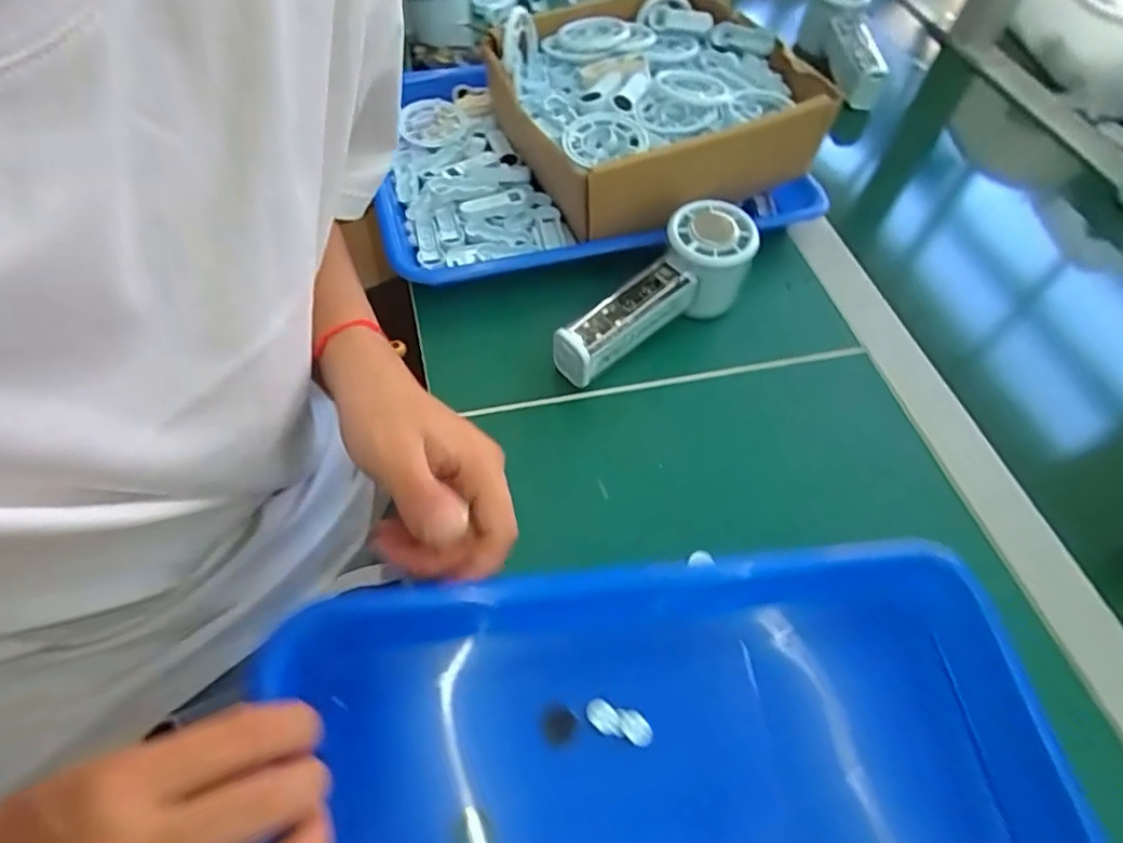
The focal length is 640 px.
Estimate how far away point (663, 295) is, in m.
0.390
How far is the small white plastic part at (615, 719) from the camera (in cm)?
27.5
